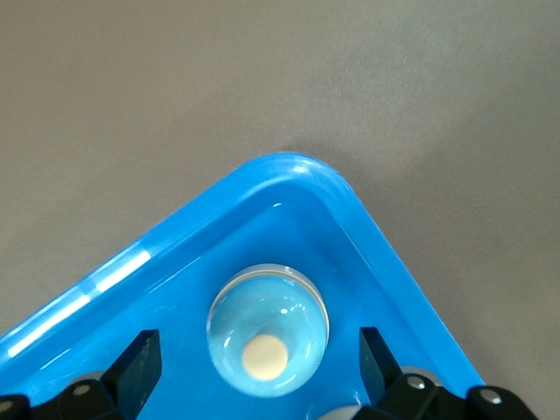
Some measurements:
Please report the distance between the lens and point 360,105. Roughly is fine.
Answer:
Maybe 18 centimeters.
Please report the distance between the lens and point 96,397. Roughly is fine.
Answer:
Maybe 10 centimeters.
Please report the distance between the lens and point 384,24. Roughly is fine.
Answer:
Maybe 18 centimeters.
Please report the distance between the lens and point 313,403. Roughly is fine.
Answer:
Maybe 19 centimeters.
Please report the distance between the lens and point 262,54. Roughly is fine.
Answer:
Maybe 18 centimeters.
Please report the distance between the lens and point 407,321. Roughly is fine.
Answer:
Maybe 15 centimeters.
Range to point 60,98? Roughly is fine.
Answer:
It's roughly 18 centimeters from the lens.
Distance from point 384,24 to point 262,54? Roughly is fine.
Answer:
Looks like 7 centimeters.
